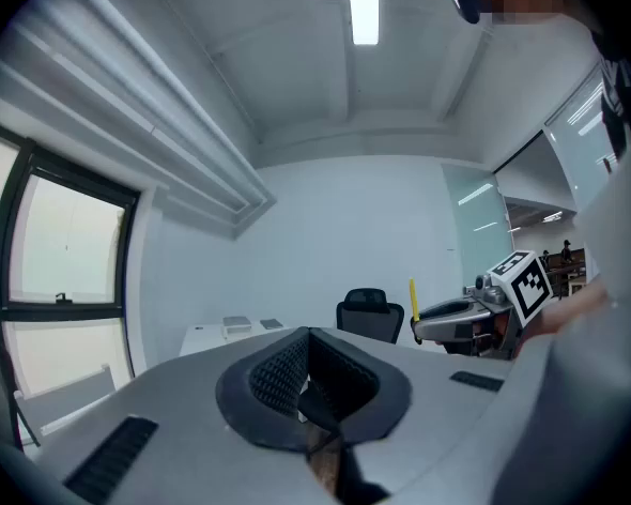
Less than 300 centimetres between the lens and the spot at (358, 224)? Yes
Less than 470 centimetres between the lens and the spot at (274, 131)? Yes
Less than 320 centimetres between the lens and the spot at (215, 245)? Yes
